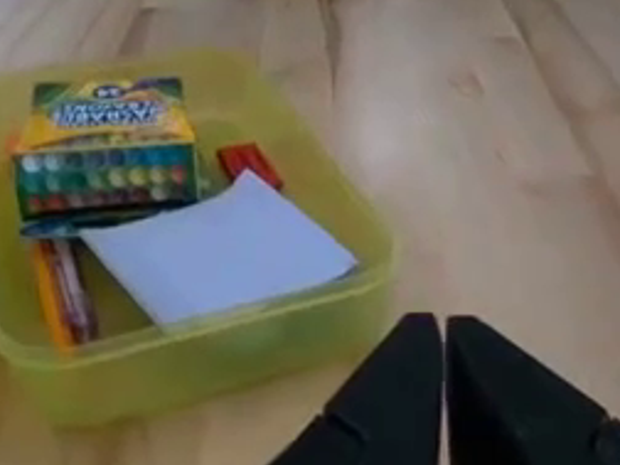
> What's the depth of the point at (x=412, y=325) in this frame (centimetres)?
~9.9 cm
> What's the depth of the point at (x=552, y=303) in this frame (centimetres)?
~31.9 cm
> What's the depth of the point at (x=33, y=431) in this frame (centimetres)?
~26.1 cm
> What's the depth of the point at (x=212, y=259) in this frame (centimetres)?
~29.9 cm
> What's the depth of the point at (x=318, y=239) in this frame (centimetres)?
~30.7 cm
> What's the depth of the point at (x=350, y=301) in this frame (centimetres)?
~27.5 cm
